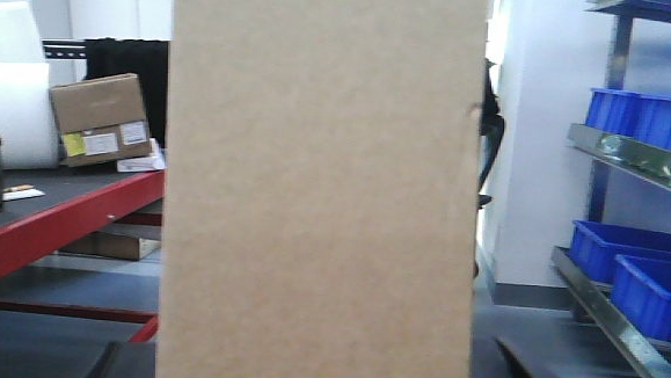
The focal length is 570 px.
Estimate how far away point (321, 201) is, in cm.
8.0
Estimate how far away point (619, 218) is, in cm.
240.8
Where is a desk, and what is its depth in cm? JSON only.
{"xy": [46, 237], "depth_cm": 139.7}
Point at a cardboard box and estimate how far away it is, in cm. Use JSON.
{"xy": [318, 240], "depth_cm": 8.0}
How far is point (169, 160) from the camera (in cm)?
8.1
